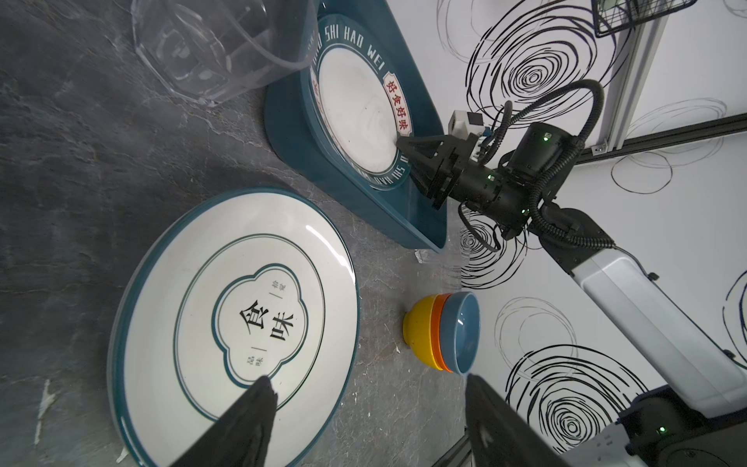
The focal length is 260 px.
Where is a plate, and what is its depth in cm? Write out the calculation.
Location: (239, 302)
Edge pixels: (113, 327), (357, 327)
Span in the image = 357 − 113 = 244 px
Physical span ≈ 19.6 cm
Distance = focal length × physical span ÷ span in the image = 260 × 19.6 ÷ 244 = 20.9 cm
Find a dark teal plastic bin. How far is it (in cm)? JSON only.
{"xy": [377, 205], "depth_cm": 28.1}
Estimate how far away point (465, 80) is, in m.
0.618
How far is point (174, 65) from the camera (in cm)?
16.3
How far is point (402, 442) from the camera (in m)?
0.400
